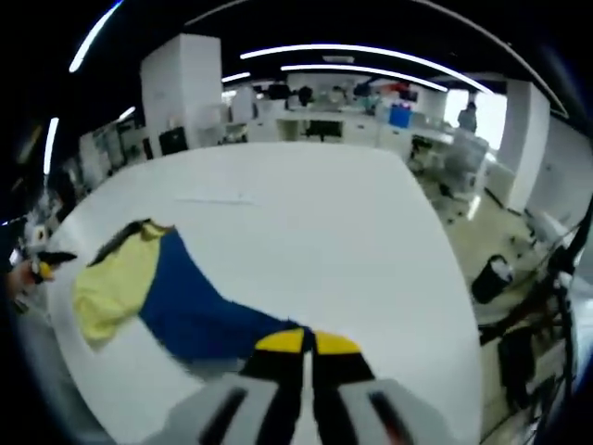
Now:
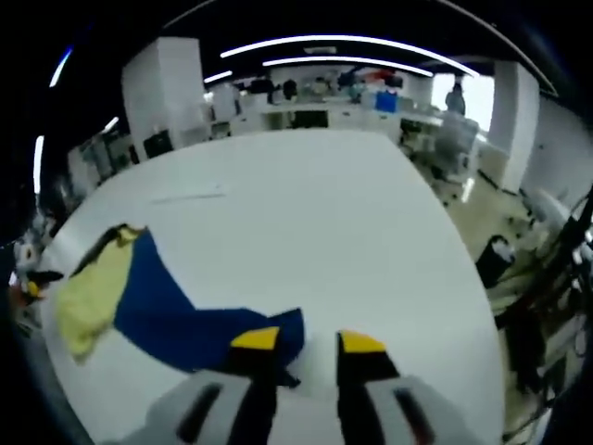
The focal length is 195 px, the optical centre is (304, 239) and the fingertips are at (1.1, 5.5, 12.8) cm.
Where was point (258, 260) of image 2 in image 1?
[278, 268]
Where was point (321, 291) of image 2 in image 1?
[326, 299]
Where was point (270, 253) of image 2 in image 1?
[288, 263]
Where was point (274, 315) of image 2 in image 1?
[286, 319]
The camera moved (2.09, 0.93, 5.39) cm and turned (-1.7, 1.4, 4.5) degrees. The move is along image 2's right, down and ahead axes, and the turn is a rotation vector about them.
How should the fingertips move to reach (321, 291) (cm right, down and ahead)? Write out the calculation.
Same point in image 1: (326, 299)
Lens distortion: too large to triangulate
Depth by eye ≈ 20.7 cm
Right of the camera = (x − centre x) × depth / focal length = (321 − 304) × 20.7 / 195 = 1.8 cm
Down from the camera = (y − centre y) × depth / focal length = (291 − 239) × 20.7 / 195 = 5.5 cm
Offset = (right, down, depth) − fingertips = (1.8, 5.5, 20.7) − (1.1, 5.5, 12.8) = (0.7, 0.0, 7.9) cm
If I closed now, would that point be between the fingertips? no
